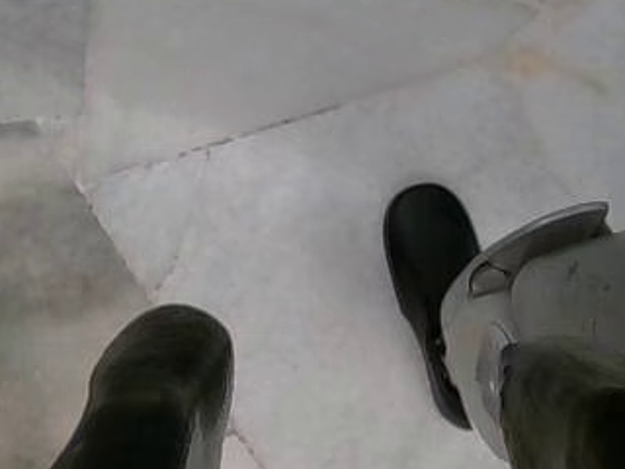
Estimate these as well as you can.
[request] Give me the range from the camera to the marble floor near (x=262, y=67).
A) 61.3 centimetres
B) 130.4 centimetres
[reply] A
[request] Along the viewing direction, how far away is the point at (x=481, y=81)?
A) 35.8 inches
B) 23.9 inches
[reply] B
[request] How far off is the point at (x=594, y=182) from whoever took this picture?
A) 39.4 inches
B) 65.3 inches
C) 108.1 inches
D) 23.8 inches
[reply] D
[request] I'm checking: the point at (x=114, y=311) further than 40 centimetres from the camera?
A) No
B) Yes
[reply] B
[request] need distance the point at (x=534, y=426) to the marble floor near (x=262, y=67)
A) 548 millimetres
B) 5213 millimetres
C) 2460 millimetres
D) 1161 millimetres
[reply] A
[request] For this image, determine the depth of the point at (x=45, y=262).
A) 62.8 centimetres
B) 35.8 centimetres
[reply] A
